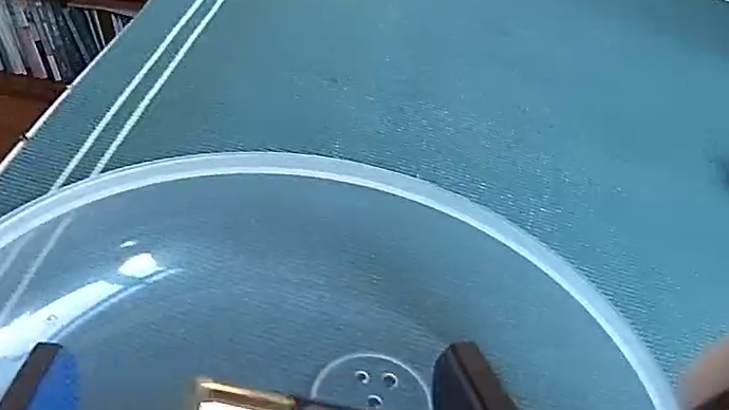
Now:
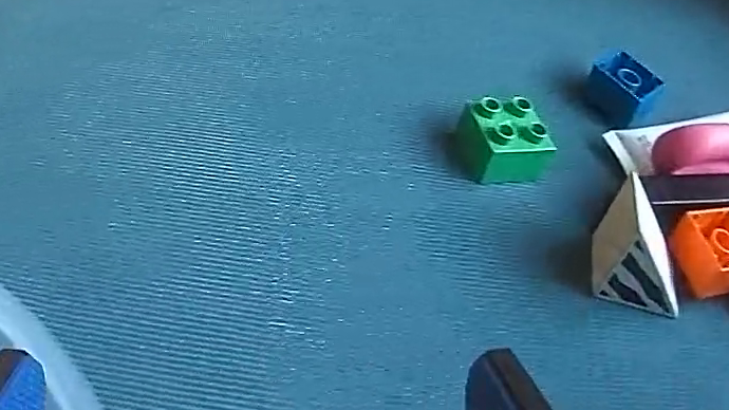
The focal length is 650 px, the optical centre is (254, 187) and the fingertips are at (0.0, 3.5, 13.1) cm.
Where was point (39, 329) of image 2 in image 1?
[591, 290]
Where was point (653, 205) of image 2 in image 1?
out of view
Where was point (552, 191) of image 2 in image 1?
out of view
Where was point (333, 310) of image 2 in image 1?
[708, 303]
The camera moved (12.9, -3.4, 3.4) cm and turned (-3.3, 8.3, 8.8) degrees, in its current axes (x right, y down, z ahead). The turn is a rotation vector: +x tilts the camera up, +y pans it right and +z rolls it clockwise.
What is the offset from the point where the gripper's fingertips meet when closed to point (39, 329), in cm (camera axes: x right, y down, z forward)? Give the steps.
In image 1: (591, 290)
Lens distortion: too large to triangulate
Depth ≈ 16.2 cm
Right of the camera ≈ -5.7 cm
Down from the camera ≈ 3.7 cm
From the fingertips = (right, down, depth) - fingertips = (-5.7, 3.7, 16.2) - (0.0, 3.5, 13.1) = (-5.7, 0.2, 3.1) cm
Would closing now pinch that exact spot? no
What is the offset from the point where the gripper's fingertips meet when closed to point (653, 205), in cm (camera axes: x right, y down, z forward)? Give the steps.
In image 1: out of view, so can't triangulate
Depth ≈ 22.0 cm
Right of the camera ≈ 15.7 cm
Down from the camera ≈ 0.7 cm
From the fingertips = (right, down, depth) - fingertips = (15.7, 0.7, 22.0) - (0.0, 3.5, 13.1) = (15.7, -2.8, 8.9) cm
Would closing now pinch that exact spot? no
